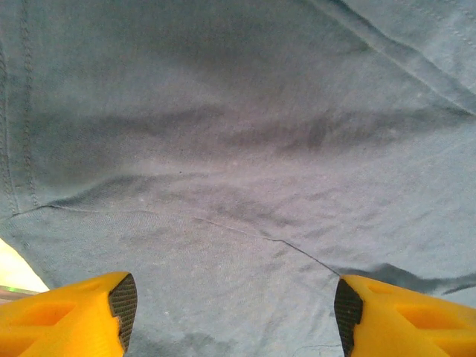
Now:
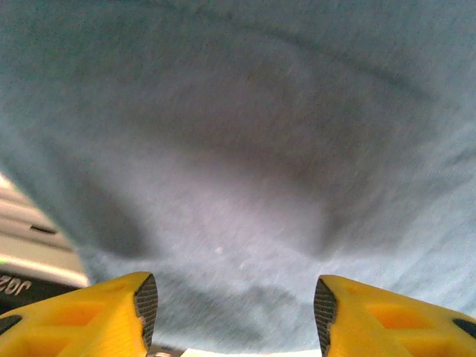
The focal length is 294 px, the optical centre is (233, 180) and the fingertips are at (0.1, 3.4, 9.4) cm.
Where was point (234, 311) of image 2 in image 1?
[176, 352]
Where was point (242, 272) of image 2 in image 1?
[181, 325]
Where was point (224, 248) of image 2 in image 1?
[170, 311]
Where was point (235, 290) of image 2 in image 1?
[176, 338]
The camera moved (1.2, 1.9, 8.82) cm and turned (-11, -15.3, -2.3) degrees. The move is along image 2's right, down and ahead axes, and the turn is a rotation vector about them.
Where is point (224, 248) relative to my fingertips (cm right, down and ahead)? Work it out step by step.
Same point in image 1: (170, 311)
Lens distortion: small
Corrected for the turn = (170, 311) rotated by (11, 15.3, 2.3) degrees = (247, 245)
Shift in x = 247 - 224 = 23 px
Pixels from centre = 247 - 233 = 14 px
Depth = (focal length · move right - pixels from centre · move ahead) / shift = (294 · 1.2 - 14 · 8.82) / 23 = (352.8 - 123.48) / 23 = 229.32 / 23 = 10.0 cm
Right of the camera = (x - centre x) · depth / focal length = (224 - 233) · 10.0 / 294 = -0.3 cm
Down from the camera = (y - centre y) · depth / focal length = (248 - 180) · 10.0 / 294 = 2.3 cm
From the fingertips = (right, down, depth) - fingertips = (-0.3, 2.3, 10.0) - (0.1, 3.4, 9.4) = (-0.4, -1.1, 0.6) cm
Would closing now pinch that exact spot? maybe
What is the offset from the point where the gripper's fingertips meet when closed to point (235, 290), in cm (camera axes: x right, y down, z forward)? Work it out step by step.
Same point in image 1: (176, 338)
Lens distortion: small
Corrected for the turn = (176, 338) rotated by (11, 15.3, 2.3) degrees = (252, 269)
Shift in y = 269 - 290 = -21 px
Pixels from centre = 269 - 180 = 89 px
Depth = (focal length · move down - pixels from centre · move ahead) / shift = (294 · 1.9 - 89 · 8.82) / (-21) = (558.6 - 784.98) / (-21) = -226.38 / (-21) = 10.8 cm
Right of the camera = (x - centre x) · depth / focal length = (235 - 233) · 10.8 / 294 = 0.1 cm
Down from the camera = (y - centre y) · depth / focal length = (290 - 180) · 10.8 / 294 = 4.0 cm
From the fingertips = (right, down, depth) - fingertips = (0.1, 4.0, 10.8) - (0.1, 3.4, 9.4) = (0.0, 0.6, 1.4) cm
Would closing now pinch that exact spot? maybe
